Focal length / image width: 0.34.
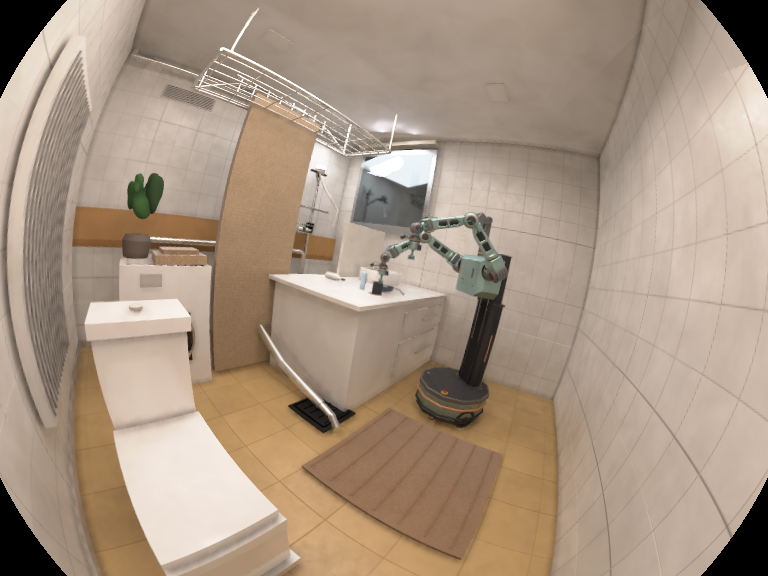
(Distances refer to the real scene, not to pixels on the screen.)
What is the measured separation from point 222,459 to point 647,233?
2.018 m

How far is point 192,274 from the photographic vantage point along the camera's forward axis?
51.86 inches

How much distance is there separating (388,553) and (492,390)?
6.455 ft

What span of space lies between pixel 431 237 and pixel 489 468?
5.315 ft

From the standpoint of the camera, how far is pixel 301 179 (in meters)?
1.952

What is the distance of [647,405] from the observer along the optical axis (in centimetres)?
52.4

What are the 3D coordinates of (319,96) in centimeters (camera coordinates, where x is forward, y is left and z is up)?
(205.3, 65.2, 193.5)

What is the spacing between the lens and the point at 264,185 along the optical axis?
1.684 metres

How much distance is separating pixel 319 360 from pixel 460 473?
116.7 cm

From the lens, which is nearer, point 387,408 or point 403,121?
point 387,408

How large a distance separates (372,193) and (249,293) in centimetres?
207.0

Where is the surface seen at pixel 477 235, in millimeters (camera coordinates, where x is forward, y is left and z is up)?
(1427, -549, 308)

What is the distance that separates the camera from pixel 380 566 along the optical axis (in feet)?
1.863

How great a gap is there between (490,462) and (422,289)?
192.3 cm

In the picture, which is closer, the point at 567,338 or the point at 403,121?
the point at 567,338

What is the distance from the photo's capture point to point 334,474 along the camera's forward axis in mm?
1033

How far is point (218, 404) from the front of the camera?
1320 millimetres

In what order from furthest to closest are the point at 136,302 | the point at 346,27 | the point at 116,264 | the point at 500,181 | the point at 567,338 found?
1. the point at 500,181
2. the point at 567,338
3. the point at 116,264
4. the point at 346,27
5. the point at 136,302

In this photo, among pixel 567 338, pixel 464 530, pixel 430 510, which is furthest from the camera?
pixel 567 338

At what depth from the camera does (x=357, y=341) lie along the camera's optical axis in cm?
155.1

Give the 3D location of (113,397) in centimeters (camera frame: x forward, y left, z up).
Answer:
(42.1, 82.7, -33.5)

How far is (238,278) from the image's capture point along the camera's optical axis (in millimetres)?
1698

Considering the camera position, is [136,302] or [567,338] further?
[567,338]
